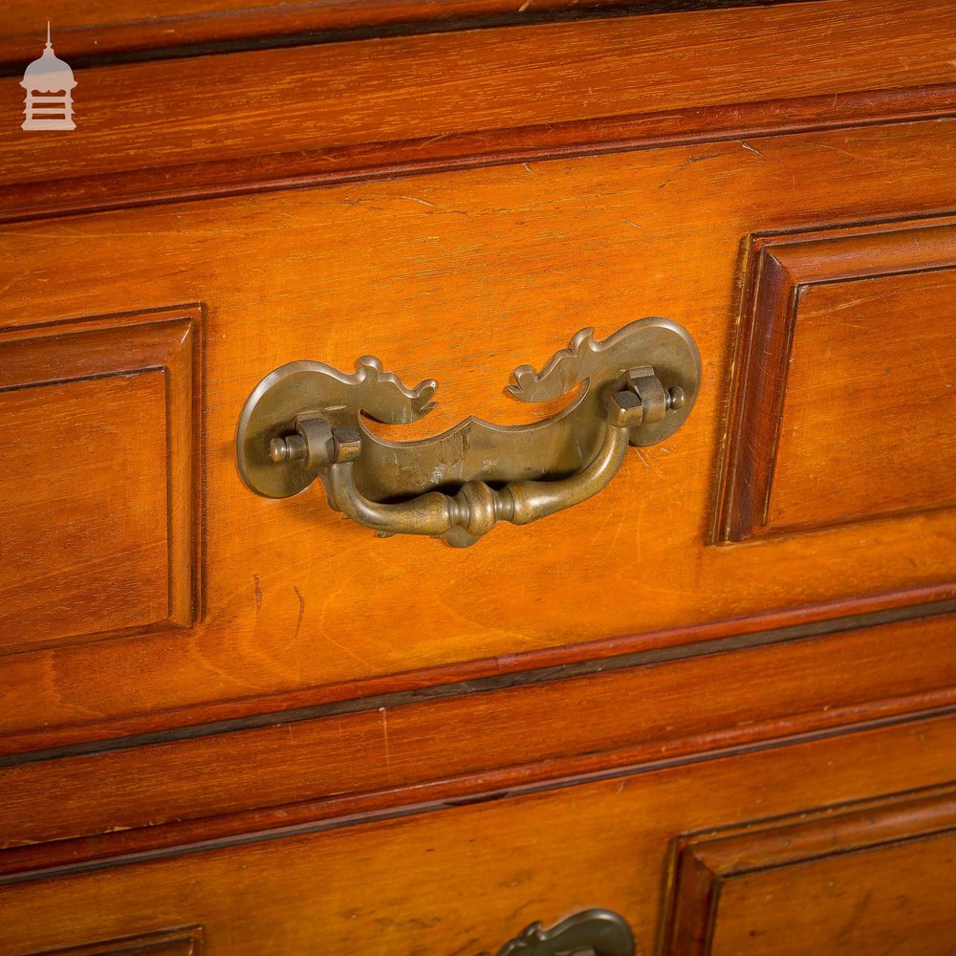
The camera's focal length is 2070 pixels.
* **the tarnished brass hardware at [473, 448] major axis length:** 0.138 m
* **the tarnished brass hardware at [473, 448] range from camera:** 0.638 m
